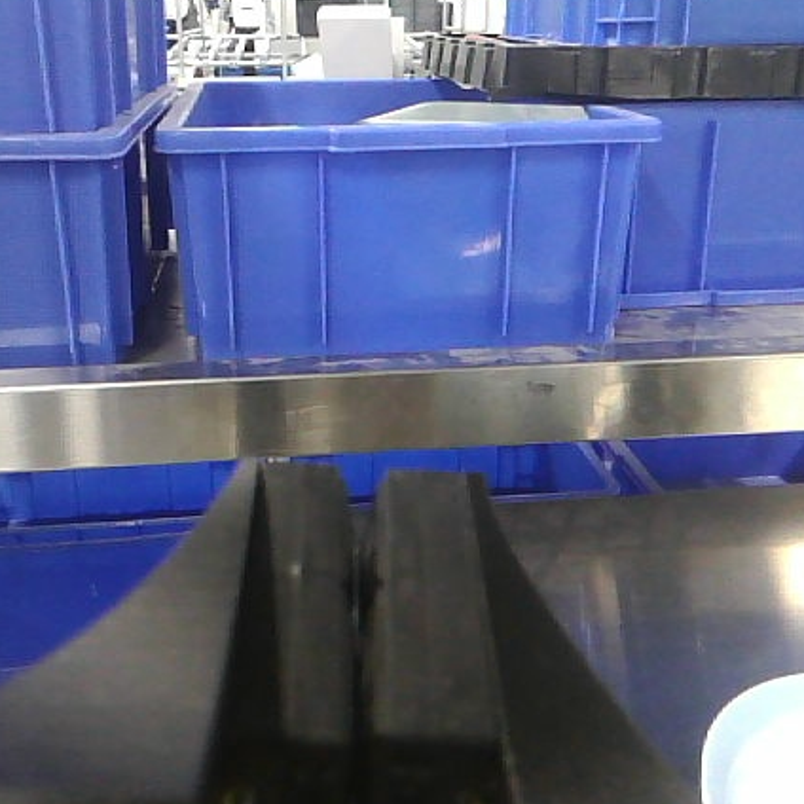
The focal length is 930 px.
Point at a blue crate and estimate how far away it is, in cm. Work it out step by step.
Pixel: (340, 234)
Endpoints: (175, 219), (626, 219)
Size in pixels = 626 - 175 = 451 px
True size ≈ 31.2 cm
Distance = focal length × true size / size in pixels = 930 × 31.2 / 451 = 64.3 cm
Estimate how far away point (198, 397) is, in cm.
62.3
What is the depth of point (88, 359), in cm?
64.6
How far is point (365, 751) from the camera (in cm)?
7.5
